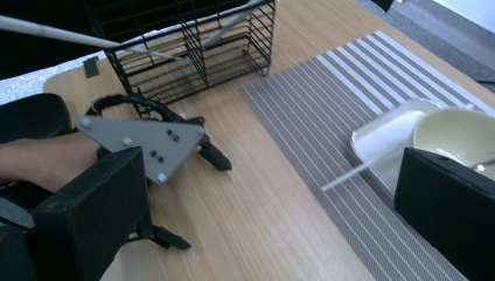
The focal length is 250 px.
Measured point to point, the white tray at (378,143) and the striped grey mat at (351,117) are 0.052 meters apart.
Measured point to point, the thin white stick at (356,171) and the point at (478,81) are 1.407 meters apart.
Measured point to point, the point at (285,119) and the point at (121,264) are 0.263 meters apart.
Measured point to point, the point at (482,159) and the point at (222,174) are 0.295 meters apart.
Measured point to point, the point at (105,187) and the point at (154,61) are 0.410 meters apart.
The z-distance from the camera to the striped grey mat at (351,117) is 0.356 meters.
